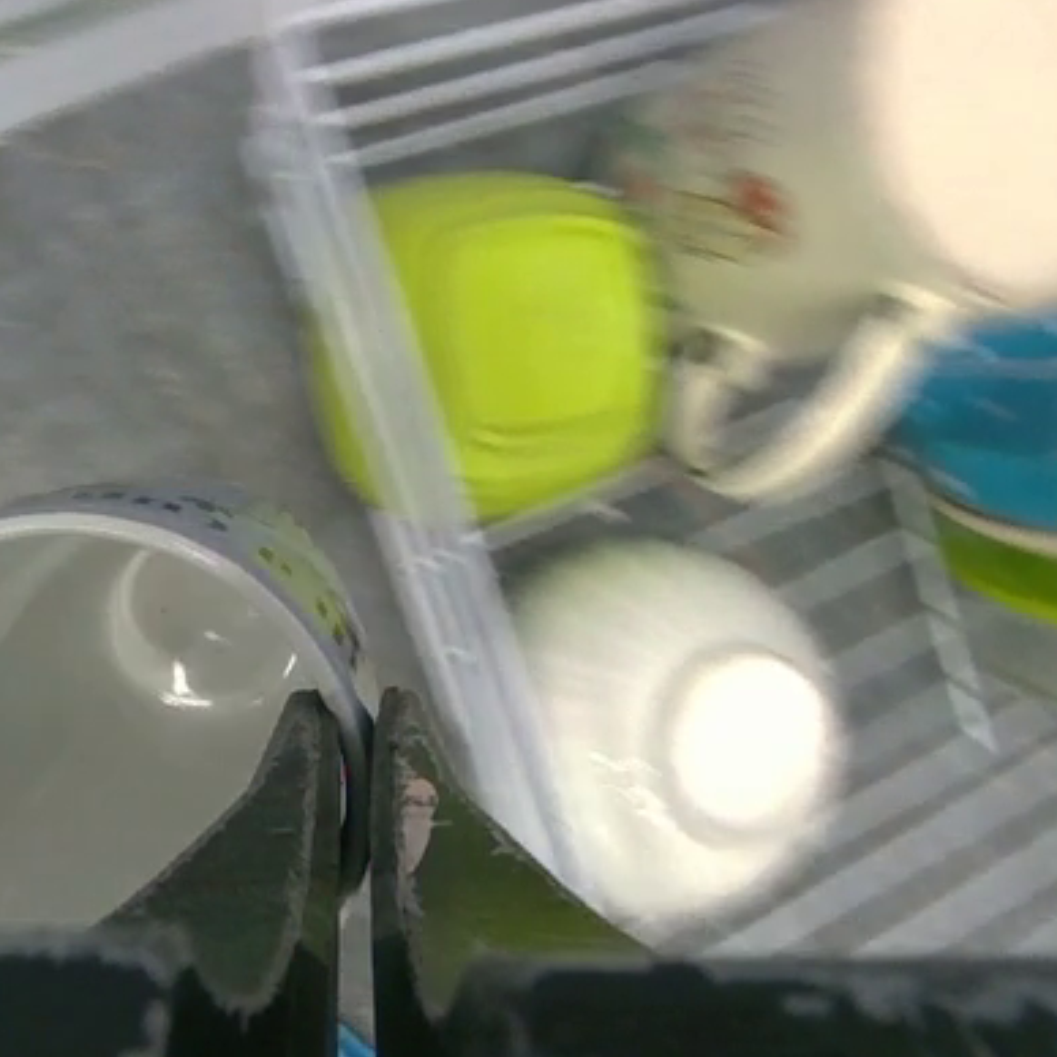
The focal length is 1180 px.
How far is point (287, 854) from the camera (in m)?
0.093
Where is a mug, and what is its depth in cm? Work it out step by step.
Position in the image: (889, 175)
Edges: (769, 25), (971, 313)
Apparent size = sqrt((971 - 769)^2 + (313 - 25)^2) = 352 px
True size: about 8.8 cm
Depth = focal length * true size / apparent size = 1180 * 8.8 / 352 = 29.5 cm
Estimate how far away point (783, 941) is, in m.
0.435
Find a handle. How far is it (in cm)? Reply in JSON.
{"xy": [851, 407], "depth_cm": 29.8}
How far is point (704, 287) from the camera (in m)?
0.336
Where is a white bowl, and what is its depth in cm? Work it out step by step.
Position in the image: (674, 657)
Edges: (656, 543), (721, 914)
Apparent size = sqrt((721 - 656)^2 + (914 - 543)^2) = 377 px
True size: about 10.7 cm
Depth = focal length * true size / apparent size = 1180 * 10.7 / 377 = 33.5 cm
